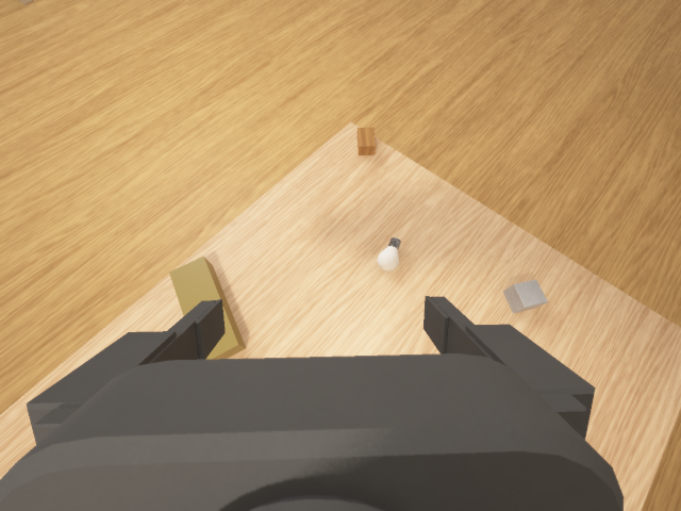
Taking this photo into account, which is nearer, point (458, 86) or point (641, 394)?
point (641, 394)

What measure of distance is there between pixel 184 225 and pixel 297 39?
51.34 inches

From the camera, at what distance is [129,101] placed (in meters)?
1.563

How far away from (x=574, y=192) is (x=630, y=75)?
912mm

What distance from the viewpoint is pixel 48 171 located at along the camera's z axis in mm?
1376

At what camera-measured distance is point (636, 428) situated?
30.4 cm

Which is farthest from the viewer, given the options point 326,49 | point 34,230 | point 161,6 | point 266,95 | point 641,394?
point 161,6

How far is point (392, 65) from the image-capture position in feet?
5.406

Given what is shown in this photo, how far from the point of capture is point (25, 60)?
67.86 inches

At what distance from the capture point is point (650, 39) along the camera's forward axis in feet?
5.583

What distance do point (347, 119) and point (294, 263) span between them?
1.291 meters

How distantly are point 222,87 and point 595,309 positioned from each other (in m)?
1.815

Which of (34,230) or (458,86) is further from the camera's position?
(458,86)

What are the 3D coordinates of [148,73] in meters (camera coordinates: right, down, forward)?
(-1.054, -0.996, 1.653)

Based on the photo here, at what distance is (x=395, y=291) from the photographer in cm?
36.9

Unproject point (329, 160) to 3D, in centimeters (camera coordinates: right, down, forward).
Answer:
(-1.7, -14.4, 45.7)

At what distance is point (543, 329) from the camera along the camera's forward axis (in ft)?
1.137

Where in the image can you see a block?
(206, 286)

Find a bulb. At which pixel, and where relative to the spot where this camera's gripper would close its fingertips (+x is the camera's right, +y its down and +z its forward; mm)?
[389,256], offset (67, -29, 206)
